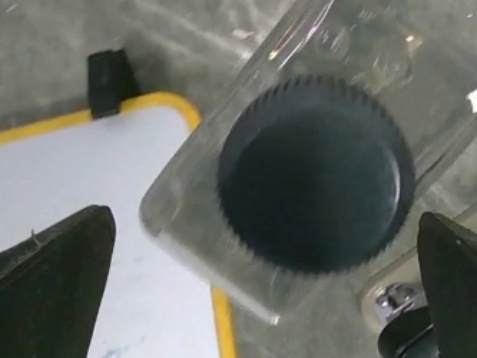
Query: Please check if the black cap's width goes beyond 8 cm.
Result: No
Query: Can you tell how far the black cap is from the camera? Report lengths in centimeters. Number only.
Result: 9.6
